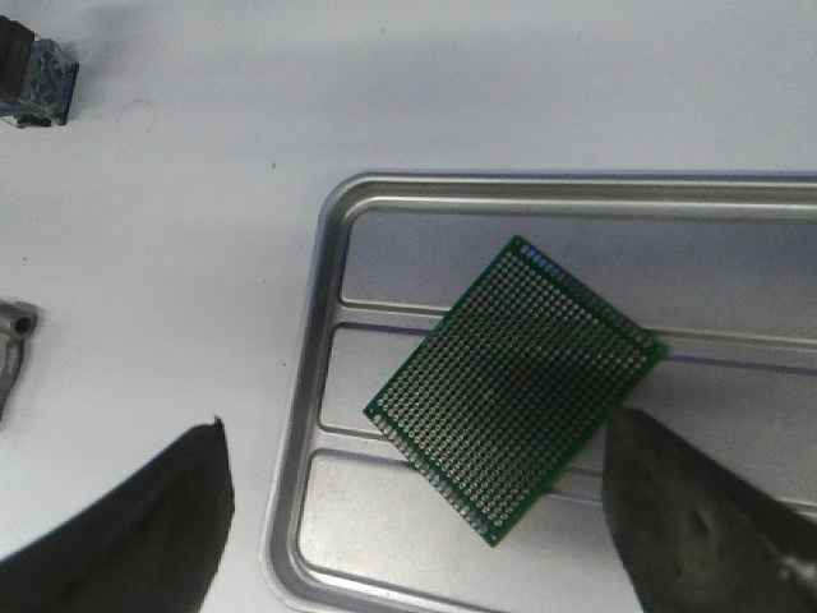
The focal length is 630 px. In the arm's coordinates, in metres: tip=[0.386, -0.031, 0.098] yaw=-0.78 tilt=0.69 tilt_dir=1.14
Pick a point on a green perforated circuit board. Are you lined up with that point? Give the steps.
Green perforated circuit board: pixel (517, 383)
Going straight down, the gripper lands at: (499, 467)
Gap right in the image ≈ 0.009 m
Gap up in the image ≈ 0.025 m
Image right, in the arm's axes = (cos(yaw), sin(yaw)) = (cos(-0.78), sin(-0.78)) = (0.711, -0.703)
Image up, in the arm's axes = (-sin(yaw), cos(yaw)) = (0.703, 0.711)
Move = gap right × image right + gap up × image up = 0.009 × (0.711, -0.703) + 0.025 × (0.703, 0.711) = (0.024, 0.011) m
Target = tip + move = (0.386, -0.031) + (0.024, 0.011) = (0.410, -0.020) m
Length of the move = √(0.024² + 0.011²) = 0.026 m
Lined up (within 0.02 m)? 0.026 ≥ 0.02, so no
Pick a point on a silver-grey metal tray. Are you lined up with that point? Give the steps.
Silver-grey metal tray: pixel (308, 423)
Going straight down, the gripper lands at: (499, 467)
Gap right in the image ≈ -0.066 m
Gap up in the image ≈ 0.016 m
Image right, in the arm's axes = (cos(yaw), sin(yaw)) = (cos(-0.78), sin(-0.78)) = (0.711, -0.703)
Image up, in the arm's axes = (-sin(yaw), cos(yaw)) = (0.703, 0.711)
Move = gap right × image right + gap up × image up = -0.066 × (0.711, -0.703) + 0.016 × (0.703, 0.711) = (-0.036, 0.058) m
Target = tip + move = (0.386, -0.031) + (-0.036, 0.058) = (0.350, 0.027) m
Length of the move = √((-0.036)² + 0.058²) = 0.068 m
Lined up (within 0.02 m)? 0.068 ≥ 0.02, so no
